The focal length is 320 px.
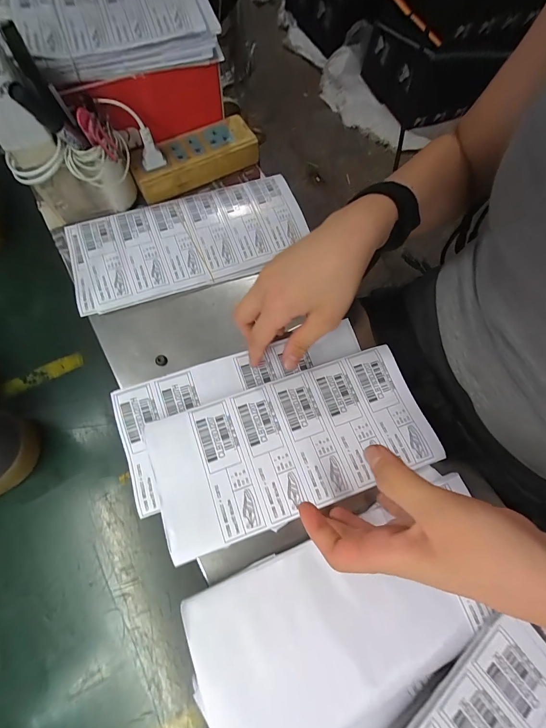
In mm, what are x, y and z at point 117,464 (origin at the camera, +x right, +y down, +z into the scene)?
(-155, 101, 323)

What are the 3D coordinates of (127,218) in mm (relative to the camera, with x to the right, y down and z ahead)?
(-166, -166, 378)

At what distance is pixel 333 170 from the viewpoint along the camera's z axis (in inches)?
55.05

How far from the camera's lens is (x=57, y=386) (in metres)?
0.35

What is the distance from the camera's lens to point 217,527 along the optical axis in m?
0.27

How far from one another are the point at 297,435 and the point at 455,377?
0.488ft

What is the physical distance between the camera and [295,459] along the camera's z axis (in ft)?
0.94

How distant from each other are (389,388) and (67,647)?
14.39 inches

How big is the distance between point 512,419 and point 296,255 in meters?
0.22

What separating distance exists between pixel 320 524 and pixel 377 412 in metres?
0.13

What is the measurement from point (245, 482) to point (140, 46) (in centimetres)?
42.0

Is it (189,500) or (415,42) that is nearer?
(189,500)

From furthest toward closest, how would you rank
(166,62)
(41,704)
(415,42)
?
(415,42)
(166,62)
(41,704)

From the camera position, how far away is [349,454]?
0.29 metres

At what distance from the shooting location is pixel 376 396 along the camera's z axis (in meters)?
0.31

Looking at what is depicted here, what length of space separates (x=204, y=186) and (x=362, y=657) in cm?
49.9

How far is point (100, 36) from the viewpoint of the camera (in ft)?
1.06

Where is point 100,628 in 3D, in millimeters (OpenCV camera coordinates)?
(-149, 231, 278)

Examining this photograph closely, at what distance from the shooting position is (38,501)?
1.027ft

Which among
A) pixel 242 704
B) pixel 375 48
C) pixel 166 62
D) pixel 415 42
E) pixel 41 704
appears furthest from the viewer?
pixel 375 48

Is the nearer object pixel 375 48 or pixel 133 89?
pixel 133 89

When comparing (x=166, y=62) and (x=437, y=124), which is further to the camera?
(x=437, y=124)

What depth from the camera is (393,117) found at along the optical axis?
1467 millimetres
